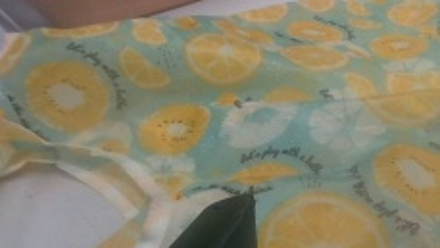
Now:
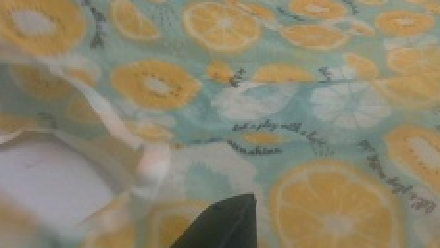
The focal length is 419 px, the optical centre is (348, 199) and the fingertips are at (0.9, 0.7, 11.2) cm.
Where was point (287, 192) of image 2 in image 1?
[278, 226]
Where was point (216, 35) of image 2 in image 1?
[219, 68]
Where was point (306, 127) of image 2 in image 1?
[305, 152]
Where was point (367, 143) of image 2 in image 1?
[356, 169]
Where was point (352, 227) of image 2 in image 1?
out of view
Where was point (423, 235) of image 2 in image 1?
out of view
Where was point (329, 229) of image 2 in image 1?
out of view
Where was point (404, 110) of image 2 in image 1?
[398, 129]
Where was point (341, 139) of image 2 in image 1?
[335, 162]
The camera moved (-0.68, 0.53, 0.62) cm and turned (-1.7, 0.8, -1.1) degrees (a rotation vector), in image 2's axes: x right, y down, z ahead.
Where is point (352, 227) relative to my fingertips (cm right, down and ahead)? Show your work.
Same point in image 1: out of view, so can't triangulate
Depth by eye ≈ 17.1 cm
Right of the camera = (x − centre x) × depth / focal length = (352 − 348) × 17.1 / 419 = 0.2 cm
Down from the camera = (y − centre y) × depth / focal length = (227 − 199) × 17.1 / 419 = 1.1 cm
From the fingertips = (right, down, depth) − fingertips = (0.2, 1.1, 17.1) − (0.9, 0.7, 11.2) = (-0.7, 0.4, 5.9) cm
Is that point where the fingertips would close? no
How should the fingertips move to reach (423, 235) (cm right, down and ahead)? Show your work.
Same point in image 1: out of view, so can't triangulate
Depth by eye ≈ 17.3 cm
Right of the camera = (x − centre x) × depth / focal length = (423 − 348) × 17.3 / 419 = 3.1 cm
Down from the camera = (y − centre y) × depth / focal length = (235 − 199) × 17.3 / 419 = 1.5 cm
From the fingertips = (right, down, depth) − fingertips = (3.1, 1.5, 17.3) − (0.9, 0.7, 11.2) = (2.2, 0.8, 6.1) cm
Is that point where the fingertips would close? no
